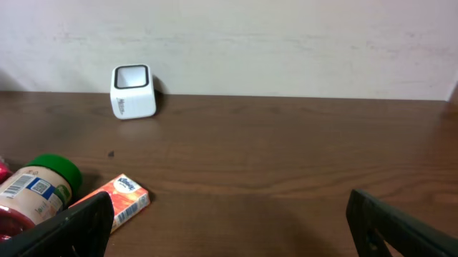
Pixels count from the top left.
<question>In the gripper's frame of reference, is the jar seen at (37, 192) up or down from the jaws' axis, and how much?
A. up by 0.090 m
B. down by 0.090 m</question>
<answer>B</answer>
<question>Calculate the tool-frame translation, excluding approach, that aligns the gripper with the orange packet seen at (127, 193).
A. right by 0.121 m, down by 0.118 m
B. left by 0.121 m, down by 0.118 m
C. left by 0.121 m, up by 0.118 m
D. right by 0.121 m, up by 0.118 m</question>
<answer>B</answer>
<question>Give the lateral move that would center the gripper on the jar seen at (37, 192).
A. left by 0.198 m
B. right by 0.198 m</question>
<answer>A</answer>
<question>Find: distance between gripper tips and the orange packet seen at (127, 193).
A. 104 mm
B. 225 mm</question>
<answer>B</answer>
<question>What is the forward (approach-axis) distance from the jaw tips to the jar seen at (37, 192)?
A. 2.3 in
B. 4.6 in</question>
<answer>B</answer>
